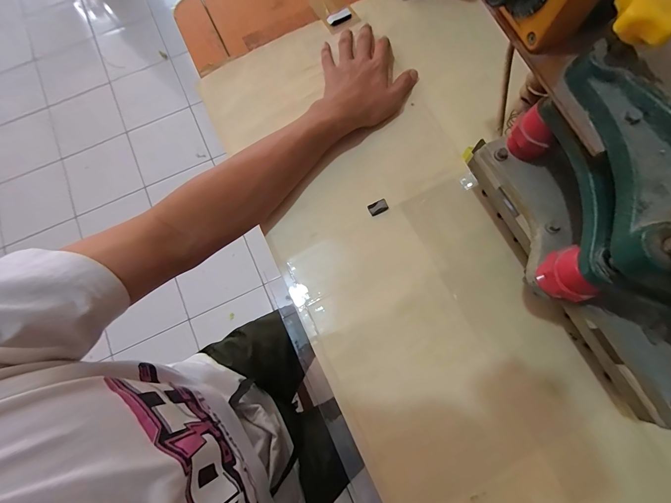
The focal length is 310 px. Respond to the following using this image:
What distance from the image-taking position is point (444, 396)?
1.062 ft

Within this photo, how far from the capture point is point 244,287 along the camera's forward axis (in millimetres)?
1264

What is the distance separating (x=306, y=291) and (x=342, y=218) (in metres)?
0.098

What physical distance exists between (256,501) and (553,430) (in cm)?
30.0

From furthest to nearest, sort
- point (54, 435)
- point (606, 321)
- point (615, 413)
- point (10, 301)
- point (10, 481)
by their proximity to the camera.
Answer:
point (615, 413), point (606, 321), point (10, 301), point (54, 435), point (10, 481)

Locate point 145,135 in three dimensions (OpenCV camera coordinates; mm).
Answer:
(-977, -596, 1589)

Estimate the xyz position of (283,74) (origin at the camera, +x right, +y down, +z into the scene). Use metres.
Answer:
(-0.072, -0.246, 0.428)

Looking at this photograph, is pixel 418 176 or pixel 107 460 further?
pixel 418 176

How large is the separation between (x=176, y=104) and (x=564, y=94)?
221.8 cm

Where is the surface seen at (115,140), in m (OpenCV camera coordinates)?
(-1.111, -0.558, 1.555)

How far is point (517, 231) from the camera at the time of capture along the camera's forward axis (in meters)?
0.318

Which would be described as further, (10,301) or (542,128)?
(542,128)

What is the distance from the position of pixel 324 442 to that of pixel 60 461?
1.455 feet

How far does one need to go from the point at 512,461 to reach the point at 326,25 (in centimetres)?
59.7

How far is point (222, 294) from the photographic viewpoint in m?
1.254

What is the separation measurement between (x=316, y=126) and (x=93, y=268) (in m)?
0.255

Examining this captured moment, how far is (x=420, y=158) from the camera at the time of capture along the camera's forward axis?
1.289ft

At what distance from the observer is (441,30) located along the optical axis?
1.471 ft

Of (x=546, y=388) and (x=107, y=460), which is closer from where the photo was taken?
(x=107, y=460)

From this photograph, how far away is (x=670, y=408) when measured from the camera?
22.8 cm

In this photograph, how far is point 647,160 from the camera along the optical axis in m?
0.183

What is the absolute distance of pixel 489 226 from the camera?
0.362 meters

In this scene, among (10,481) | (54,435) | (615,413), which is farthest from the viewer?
(615,413)
